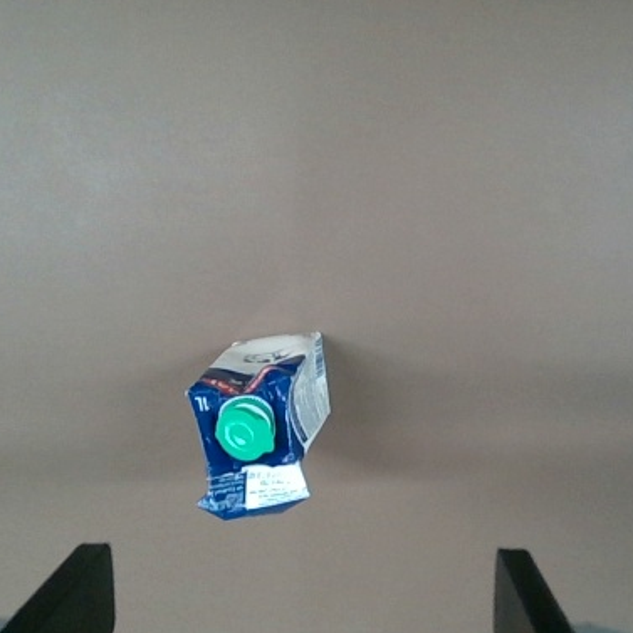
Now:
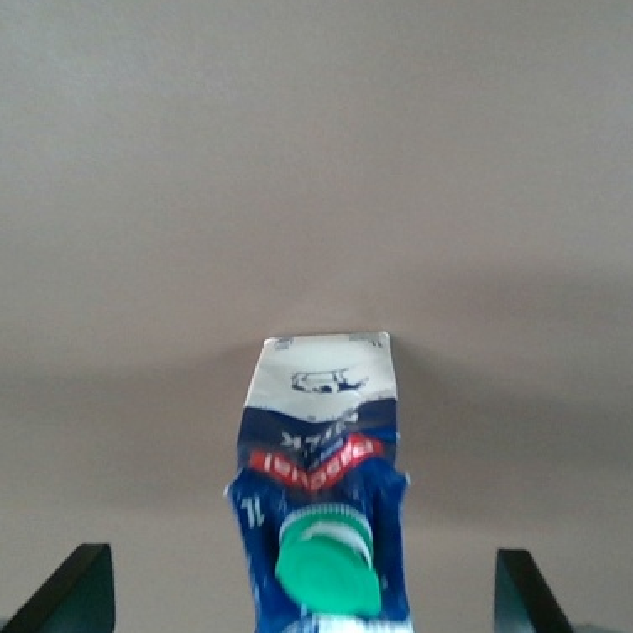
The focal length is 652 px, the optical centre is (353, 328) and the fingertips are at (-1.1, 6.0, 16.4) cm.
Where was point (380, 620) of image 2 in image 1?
[278, 463]
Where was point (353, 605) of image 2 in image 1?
[260, 450]
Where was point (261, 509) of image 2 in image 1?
[207, 402]
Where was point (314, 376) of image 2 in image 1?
[260, 356]
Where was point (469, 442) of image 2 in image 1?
[386, 410]
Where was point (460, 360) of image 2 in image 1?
[375, 349]
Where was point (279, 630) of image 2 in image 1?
[221, 473]
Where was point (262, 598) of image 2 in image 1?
[208, 452]
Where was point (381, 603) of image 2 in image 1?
[275, 446]
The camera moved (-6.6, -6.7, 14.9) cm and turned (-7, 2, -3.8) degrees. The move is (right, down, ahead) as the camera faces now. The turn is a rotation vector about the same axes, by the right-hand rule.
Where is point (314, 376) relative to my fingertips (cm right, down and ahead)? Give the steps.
Same point in image 1: (260, 356)
Lens distortion: small
Corrected for the turn = (260, 356) rotated by (7, -2, 3.8) degrees = (237, 269)
Disparity in y = 269 - 376 = -107 px
Pixels from centre = 269 - 328 = -59 px
Depth = (focal length · move down - pixels from centre · move ahead) / disparity = (652 · (-6.7) - (-59) · 14.9) / (-107) = (-4368.4 - (-879.1)) / (-107) = -3489.3 / (-107) = 32.6 cm
Right of the camera = (x - centre x) · depth / focal length = (314 - 353) · 32.6 / 652 = -2.0 cm
Down from the camera = (y - centre y) · depth / focal length = (376 - 328) · 32.6 / 652 = 2.4 cm
Offset = (right, down, depth) - fingertips = (-2.0, 2.4, 32.6) - (-1.1, 6.0, 16.4) = (-0.9, -3.6, 16.2) cm
Is that point where the fingertips would close? no
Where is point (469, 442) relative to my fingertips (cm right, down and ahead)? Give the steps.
Same point in image 1: (386, 410)
Lens distortion: small
Corrected for the turn = (386, 410) rotated by (7, -2, 3.8) degrees = (360, 331)
Disparity in y = 331 - 442 = -111 px
Pixels from centre = 331 - 328 = 3 px
Depth = (focal length · move down - pixels from centre · move ahead) / disparity = (652 · (-6.7) - 3 · 14.9) / (-111) = (-4368.4 - 44.7) / (-111) = -4413.1 / (-111) = 39.8 cm
Right of the camera = (x - centre x) · depth / focal length = (469 - 353) · 39.8 / 652 = 7.1 cm
Down from the camera = (y - centre y) · depth / focal length = (442 - 328) · 39.8 / 652 = 7.0 cm
Offset = (right, down, depth) - fingertips = (7.1, 7.0, 39.8) - (-1.1, 6.0, 16.4) = (8.2, 1.0, 23.4) cm
Is that point where the fingertips would close? no
